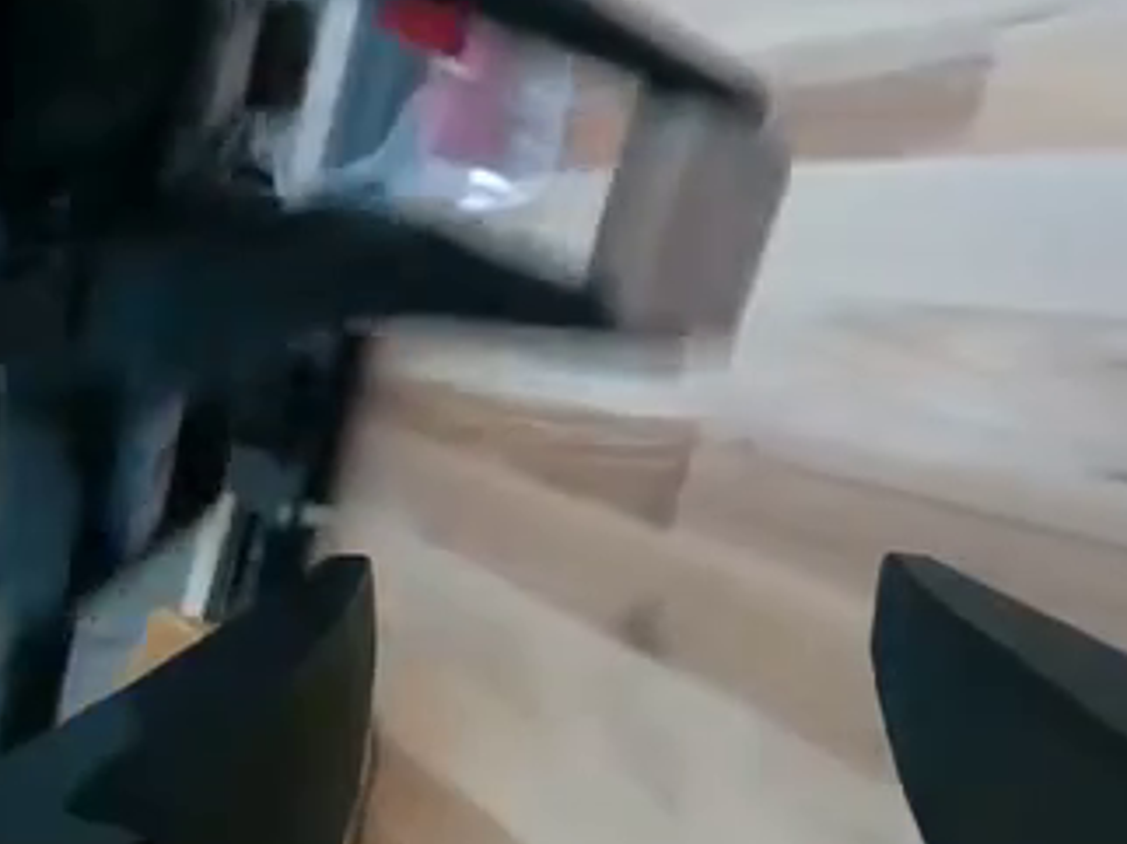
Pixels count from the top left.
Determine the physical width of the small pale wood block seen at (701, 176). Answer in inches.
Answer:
0.9 inches
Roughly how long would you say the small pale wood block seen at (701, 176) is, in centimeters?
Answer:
3.3 centimeters
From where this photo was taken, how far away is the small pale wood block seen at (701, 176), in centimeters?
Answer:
16.3 centimeters
